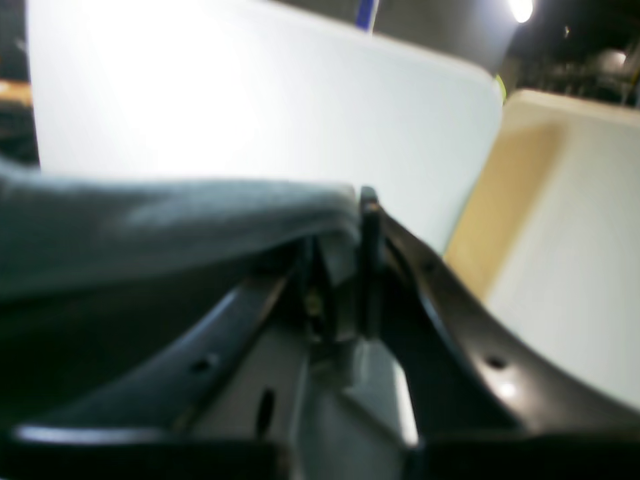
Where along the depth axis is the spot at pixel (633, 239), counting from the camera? About 16.2 in.
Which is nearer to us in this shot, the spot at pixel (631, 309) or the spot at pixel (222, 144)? The spot at pixel (631, 309).
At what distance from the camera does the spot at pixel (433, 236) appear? About 24.2 in.
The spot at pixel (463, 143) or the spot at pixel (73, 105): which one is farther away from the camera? The spot at pixel (73, 105).
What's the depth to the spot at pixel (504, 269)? About 26.4 in.
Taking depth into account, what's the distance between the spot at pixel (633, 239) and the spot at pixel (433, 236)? About 10.8 in.
